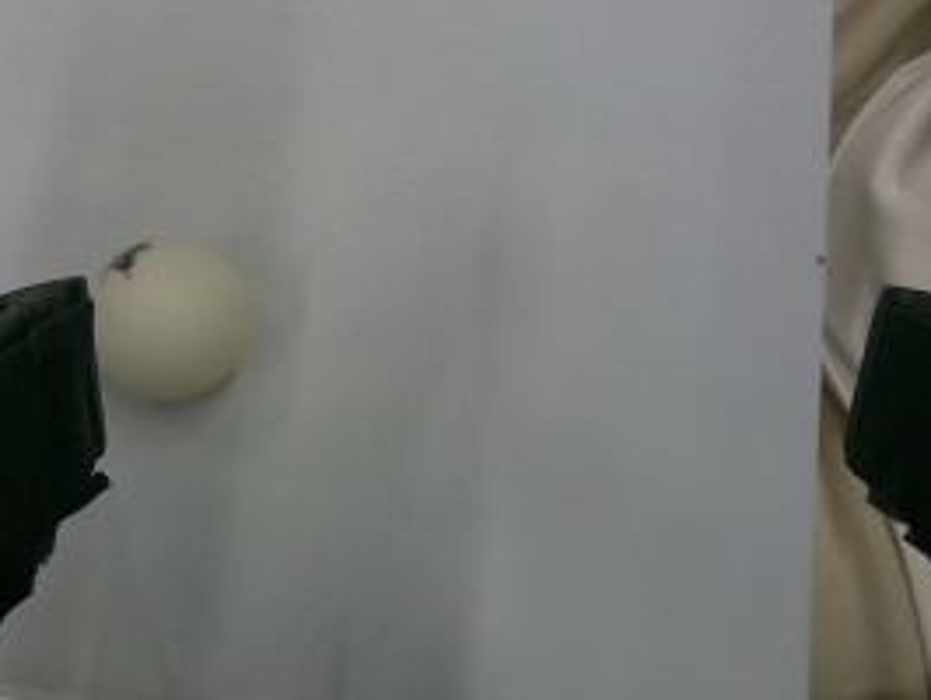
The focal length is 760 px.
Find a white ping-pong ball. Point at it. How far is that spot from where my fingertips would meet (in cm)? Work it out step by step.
Where the fingertips would meet: at (467, 331), depth ≈ 11.4 cm
White ping-pong ball: at (173, 302), depth ≈ 17.7 cm
Forward = object depth − fingertip depth = 17.7 − 11.4 = 6.3 cm
Right of the fingertips ≈ -6.3 cm
Down from the fingertips ≈ -0.2 cm
Total distance = √(forward² + right² + down²) = √(6.3² + (-6.3)² + (-0.2)²) = 8.9 cm
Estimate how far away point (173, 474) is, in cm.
20.5
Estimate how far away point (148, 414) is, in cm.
20.8
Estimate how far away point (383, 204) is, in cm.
21.7
